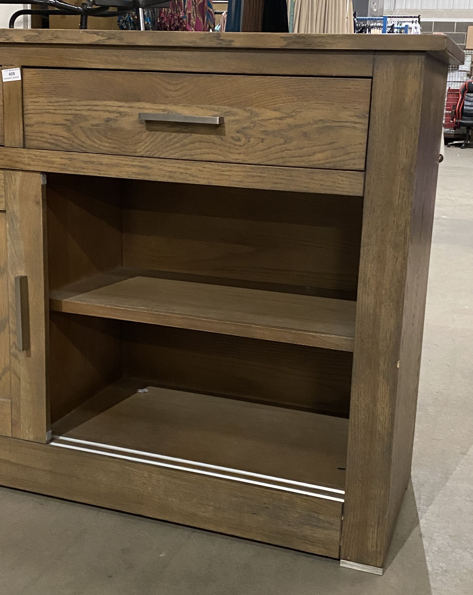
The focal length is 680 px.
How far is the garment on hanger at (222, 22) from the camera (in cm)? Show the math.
Endpoints: (224, 11), (221, 32)
Real size ≈ 4.5 cm
Size in the image = √((224 − 221)² + (32 − 11)²) = 21 px
Distance from the camera = focal length × real size / size in the image = 680 × 4.5 / 21 = 145.7 cm
